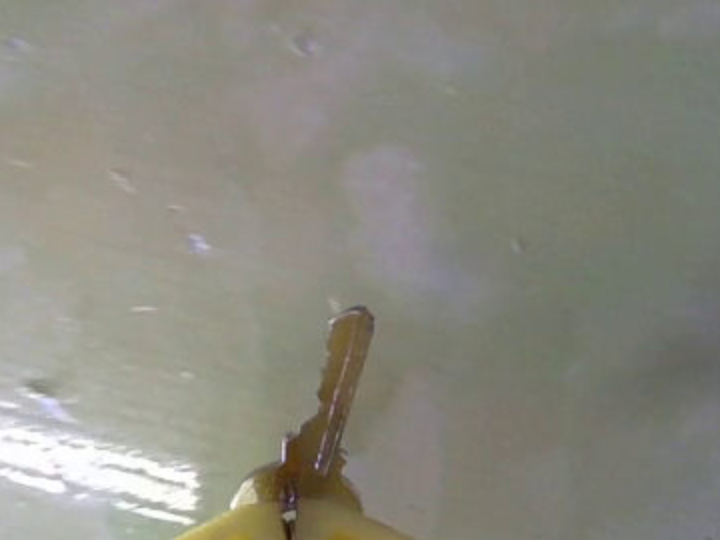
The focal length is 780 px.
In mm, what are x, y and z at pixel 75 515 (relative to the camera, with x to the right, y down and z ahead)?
(-42, 36, 111)

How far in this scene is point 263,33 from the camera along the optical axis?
106 mm

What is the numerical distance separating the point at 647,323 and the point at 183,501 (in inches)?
2.68

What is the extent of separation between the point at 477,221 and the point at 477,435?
0.029 metres

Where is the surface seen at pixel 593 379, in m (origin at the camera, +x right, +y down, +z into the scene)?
(0.030, 0.014, 0.107)

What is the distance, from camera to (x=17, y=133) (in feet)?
0.354

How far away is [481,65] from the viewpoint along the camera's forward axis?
10.5cm

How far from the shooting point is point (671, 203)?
105mm

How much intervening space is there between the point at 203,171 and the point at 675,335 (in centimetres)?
6.7

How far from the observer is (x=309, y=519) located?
0.282 ft

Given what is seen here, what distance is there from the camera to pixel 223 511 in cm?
11.0

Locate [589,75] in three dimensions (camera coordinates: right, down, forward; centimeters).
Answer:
(3.0, -2.6, 10.4)

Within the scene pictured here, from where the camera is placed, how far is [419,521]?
0.359ft

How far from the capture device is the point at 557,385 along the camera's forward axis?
0.352 ft

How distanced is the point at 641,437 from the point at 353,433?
3.8 cm

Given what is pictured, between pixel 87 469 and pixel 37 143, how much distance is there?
48 millimetres

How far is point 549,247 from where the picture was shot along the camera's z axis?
10.6cm

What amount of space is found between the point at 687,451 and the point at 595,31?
56 millimetres
